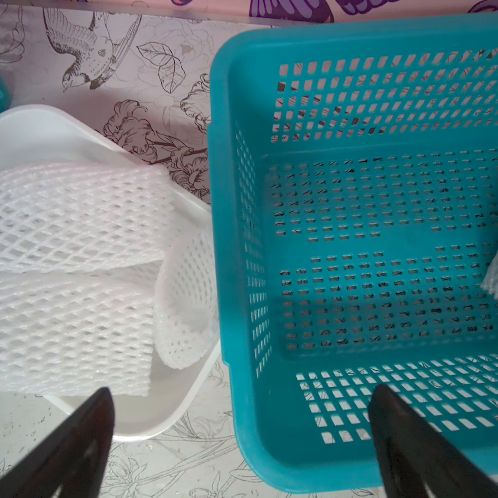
Pointing the TCP at the teal basket located at [393, 133] means moving it in the image up.
Along the tool axis, the smooth white plastic tub located at [33, 133] sits beyond the tool tip by 7.4 in.
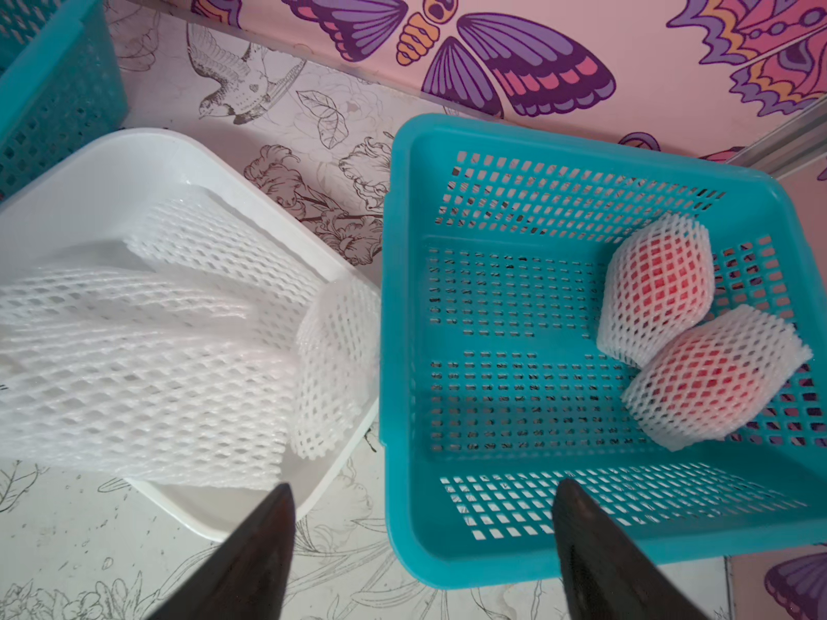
Pointing the TCP at the smooth white plastic tub located at [70, 216] means moving it in the image up.
Along the tool axis, the teal perforated plastic basket located at [514, 207] sits beyond the tool tip by 9.9 in.
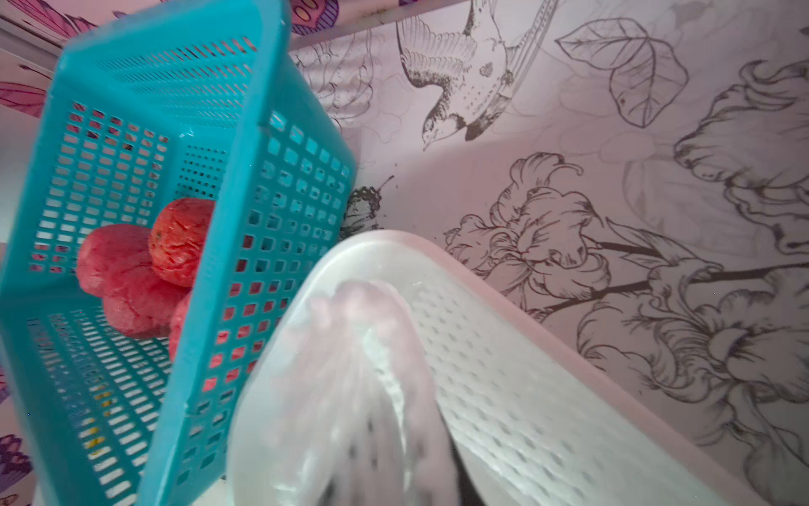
Pointing the TCP at the teal perforated plastic basket located at [183, 109] means moving it in the image up.
Along the tool axis, the teal perforated plastic basket located at [183, 109] sits beyond the tool tip by 9.7 in.
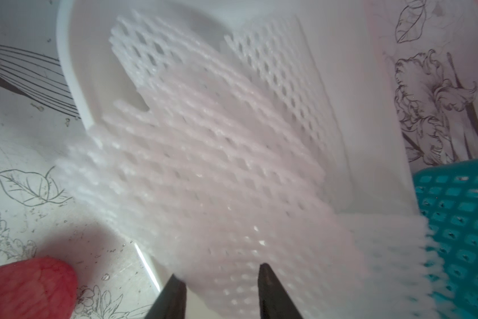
Pointing the TCP at the smooth white plastic tub located at [332, 20] means moving it in the image up.
Along the tool axis, the smooth white plastic tub located at [332, 20] sits beyond the tool tip by 3.4 in.
